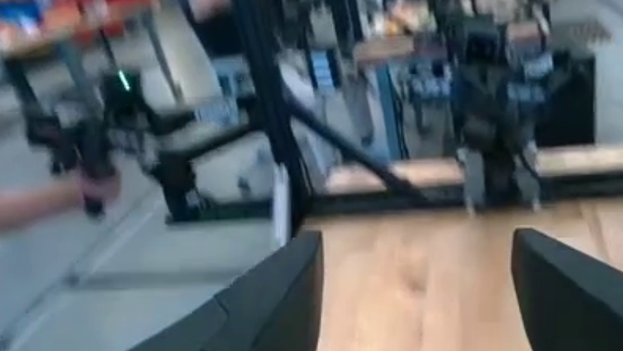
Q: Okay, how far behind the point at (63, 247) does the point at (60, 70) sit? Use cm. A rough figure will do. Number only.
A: 67
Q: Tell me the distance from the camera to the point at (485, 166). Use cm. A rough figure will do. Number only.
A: 83
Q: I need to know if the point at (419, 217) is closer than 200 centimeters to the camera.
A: Yes
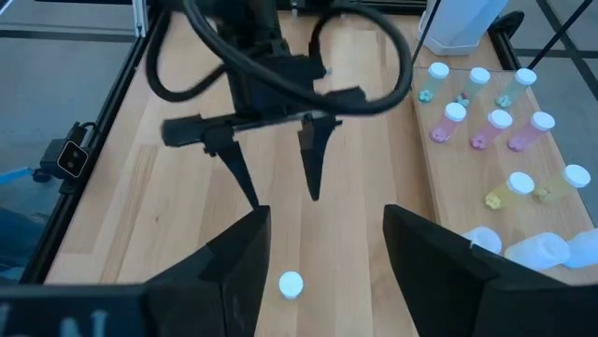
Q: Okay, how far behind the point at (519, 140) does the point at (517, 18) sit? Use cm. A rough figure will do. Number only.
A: 20
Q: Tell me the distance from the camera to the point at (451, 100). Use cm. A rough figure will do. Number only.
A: 49
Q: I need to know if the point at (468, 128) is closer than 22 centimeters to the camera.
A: No
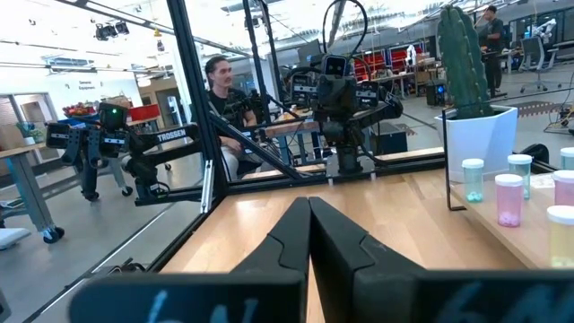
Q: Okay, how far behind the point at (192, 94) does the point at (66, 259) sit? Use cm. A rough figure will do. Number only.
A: 189
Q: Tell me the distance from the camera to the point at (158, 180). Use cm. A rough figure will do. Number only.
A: 90
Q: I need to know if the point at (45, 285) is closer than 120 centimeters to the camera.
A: No
